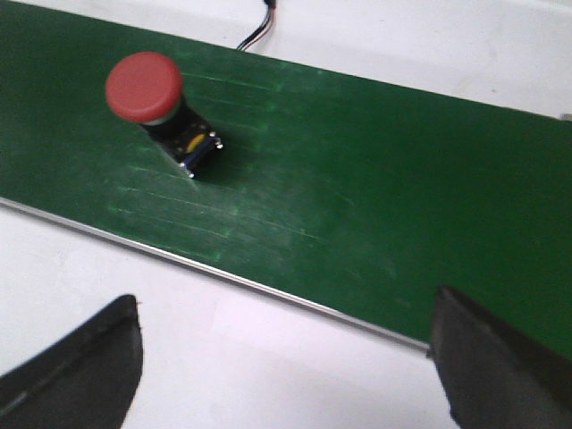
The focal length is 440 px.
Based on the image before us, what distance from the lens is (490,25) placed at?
370mm

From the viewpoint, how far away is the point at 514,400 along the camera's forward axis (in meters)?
0.080

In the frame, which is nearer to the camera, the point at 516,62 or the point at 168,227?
the point at 168,227

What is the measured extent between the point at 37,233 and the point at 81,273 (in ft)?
0.171

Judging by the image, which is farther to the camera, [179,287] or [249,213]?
[179,287]

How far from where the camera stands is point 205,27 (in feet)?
1.311

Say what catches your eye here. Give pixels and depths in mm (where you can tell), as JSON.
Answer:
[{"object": "red button", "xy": [156, 102], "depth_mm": 209}, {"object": "cable", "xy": [260, 30]}]

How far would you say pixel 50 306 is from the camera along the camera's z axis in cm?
33.1

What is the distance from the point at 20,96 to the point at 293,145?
0.650 ft

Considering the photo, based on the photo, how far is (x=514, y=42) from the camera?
1.189ft

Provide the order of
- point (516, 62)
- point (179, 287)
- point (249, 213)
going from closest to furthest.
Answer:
1. point (249, 213)
2. point (179, 287)
3. point (516, 62)

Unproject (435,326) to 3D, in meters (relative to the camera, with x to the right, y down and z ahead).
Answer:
(0.040, 0.032, 0.116)

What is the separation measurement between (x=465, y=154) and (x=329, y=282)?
0.112 m

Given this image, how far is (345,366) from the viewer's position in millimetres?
296

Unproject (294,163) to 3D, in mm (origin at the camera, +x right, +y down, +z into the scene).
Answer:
(7, -25, 272)

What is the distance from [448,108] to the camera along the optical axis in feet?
0.896

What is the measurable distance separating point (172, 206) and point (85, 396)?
0.625ft

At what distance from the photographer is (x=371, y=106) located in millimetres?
279
